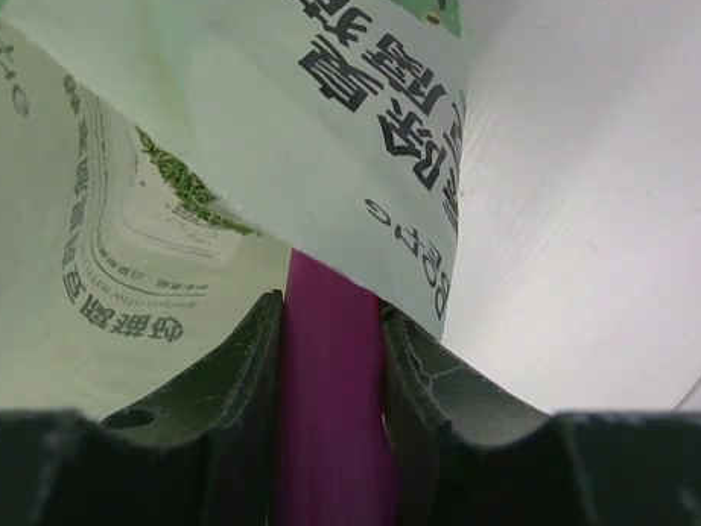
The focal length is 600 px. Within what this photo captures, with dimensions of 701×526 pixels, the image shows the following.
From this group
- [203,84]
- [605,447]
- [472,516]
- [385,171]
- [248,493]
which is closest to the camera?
[605,447]

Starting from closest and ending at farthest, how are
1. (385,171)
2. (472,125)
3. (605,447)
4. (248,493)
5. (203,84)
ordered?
(605,447) → (248,493) → (203,84) → (385,171) → (472,125)

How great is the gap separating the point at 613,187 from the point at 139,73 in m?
0.33

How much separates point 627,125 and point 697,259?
0.10 m

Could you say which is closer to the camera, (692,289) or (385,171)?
(385,171)

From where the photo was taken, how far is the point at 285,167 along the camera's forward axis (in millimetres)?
106

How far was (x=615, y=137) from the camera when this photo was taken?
34.7 cm

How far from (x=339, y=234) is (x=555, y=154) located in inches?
11.14

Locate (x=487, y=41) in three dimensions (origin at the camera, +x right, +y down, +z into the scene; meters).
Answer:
(0.077, -0.125, 0.331)

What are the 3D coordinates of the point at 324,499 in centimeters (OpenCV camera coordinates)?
(-0.4, 3.8, 9.8)

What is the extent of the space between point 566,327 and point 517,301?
0.128 feet

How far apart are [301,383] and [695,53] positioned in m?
0.32

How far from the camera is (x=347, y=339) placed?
0.12 meters

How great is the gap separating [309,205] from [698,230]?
34.1cm

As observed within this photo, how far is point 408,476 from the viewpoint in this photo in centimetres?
8.8

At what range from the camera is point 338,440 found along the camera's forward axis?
0.10m

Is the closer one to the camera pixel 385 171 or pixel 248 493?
pixel 248 493

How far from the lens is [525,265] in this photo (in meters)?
0.39

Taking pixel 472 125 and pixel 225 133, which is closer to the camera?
pixel 225 133

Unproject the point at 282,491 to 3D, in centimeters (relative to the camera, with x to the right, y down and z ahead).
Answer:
(-1.1, 3.8, 10.1)

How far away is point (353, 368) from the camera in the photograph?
113 mm

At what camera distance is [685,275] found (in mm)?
380

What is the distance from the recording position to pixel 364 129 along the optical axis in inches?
4.82
